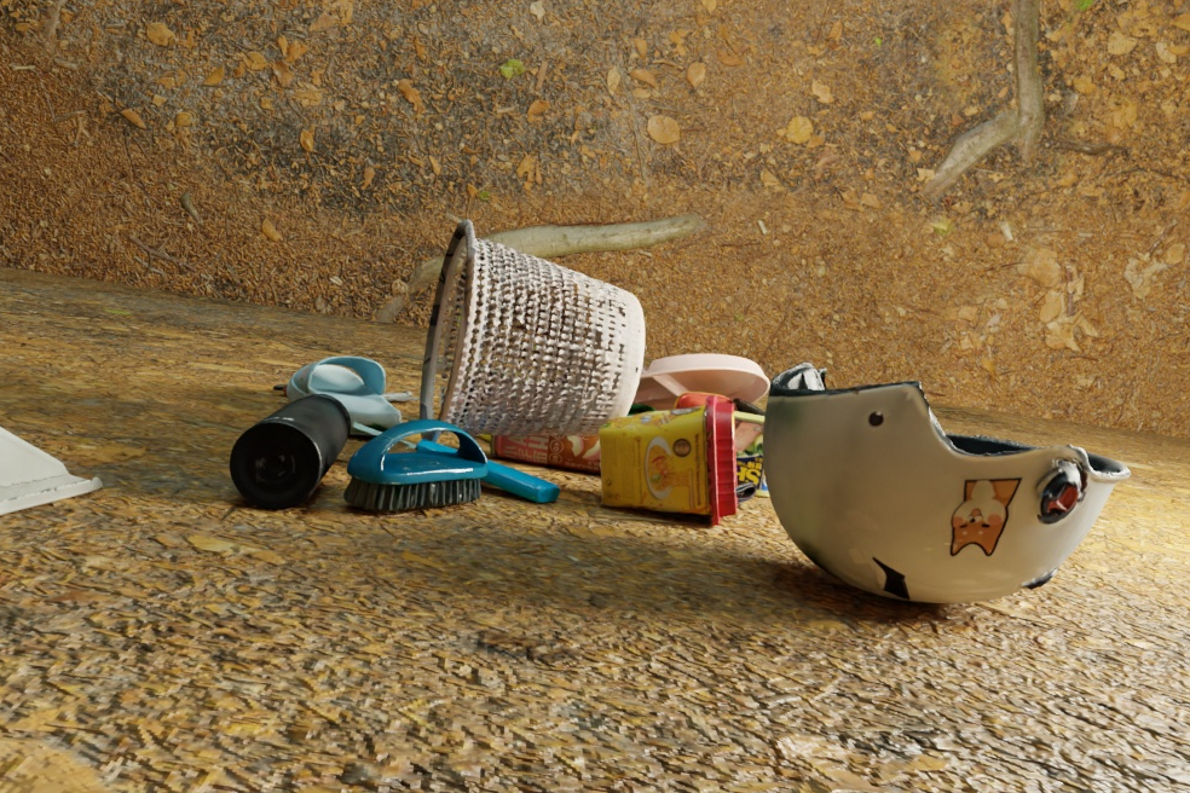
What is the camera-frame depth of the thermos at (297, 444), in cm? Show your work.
Edges: (231, 450), (342, 450)
Real size across the line of sight ≈ 9.4 cm
Size in pixels = 342 − 231 = 111 px
Focal length ≈ 1110 px
Depth = focal length × real size ÷ size in pixels = 1110 × 9.4 ÷ 111 = 94.0 cm
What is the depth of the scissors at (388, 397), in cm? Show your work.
Edges: (271, 389), (415, 397)
Real size across the line of sight ≈ 19.2 cm
Size in pixels = √((415 − 271)² + (397 − 389)²) = 144 px
Depth = focal length × real size ÷ size in pixels = 1110 × 19.2 ÷ 144 = 148.0 cm
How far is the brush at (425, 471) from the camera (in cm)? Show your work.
Edges: (348, 472), (486, 457)
Real size across the line of sight ≈ 11.4 cm
Size in pixels = √((486 − 348)² + (472 − 457)²) = 139 px
Depth = focal length × real size ÷ size in pixels = 1110 × 11.4 ÷ 139 = 91.0 cm
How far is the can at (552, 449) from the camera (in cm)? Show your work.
Edges: (491, 448), (600, 451)
Real size across the line of sight ≈ 11.8 cm
Size in pixels = √((600 − 491)² + (451 − 448)²) = 109 px
Depth = focal length × real size ÷ size in pixels = 1110 × 11.8 ÷ 109 = 120.2 cm
